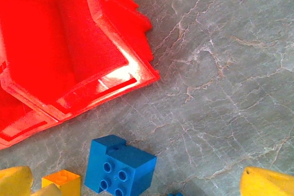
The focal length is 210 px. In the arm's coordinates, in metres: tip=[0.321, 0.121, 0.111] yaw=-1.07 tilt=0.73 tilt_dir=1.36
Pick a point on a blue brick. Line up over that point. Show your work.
Blue brick: pixel (119, 168)
Where the gripper would land: (201, 140)
Gap right in the picture ~ -0.055 m
Gap up in the picture ~ -0.022 m
Picture right, in the arm's axes = (cos(yaw), sin(yaw)) = (cos(-1.07), sin(-1.07)) = (0.480, -0.877)
Picture up, in the arm's axes = (-sin(yaw), cos(yaw)) = (0.877, 0.480)
Move = gap right * picture right + gap up * picture up = -0.055 * (0.480, -0.877) + (-0.022) * (0.877, 0.480) = (-0.046, 0.038) m
New position = tip + move = (0.321, 0.121) + (-0.046, 0.038) = (0.275, 0.159) m
Distance to move = sqrt((-0.046)**2 + 0.038**2) = 0.060 m
Lined up to begin with (within 0.02 m)? 0.060 >= 0.02, so no
